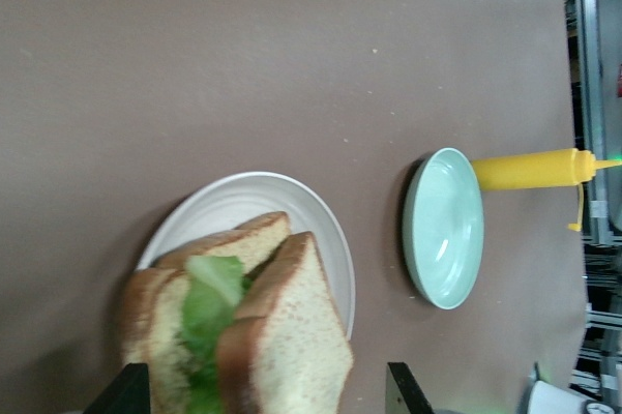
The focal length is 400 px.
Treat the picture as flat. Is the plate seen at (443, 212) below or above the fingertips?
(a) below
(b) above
(b) above

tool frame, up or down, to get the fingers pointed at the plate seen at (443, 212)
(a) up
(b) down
(a) up

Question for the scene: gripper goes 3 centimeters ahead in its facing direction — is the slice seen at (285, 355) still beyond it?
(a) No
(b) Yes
(b) Yes

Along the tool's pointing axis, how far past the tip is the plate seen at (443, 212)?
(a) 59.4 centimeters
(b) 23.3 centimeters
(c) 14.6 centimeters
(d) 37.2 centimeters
(d) 37.2 centimeters

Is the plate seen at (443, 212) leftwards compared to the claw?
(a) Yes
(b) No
(b) No

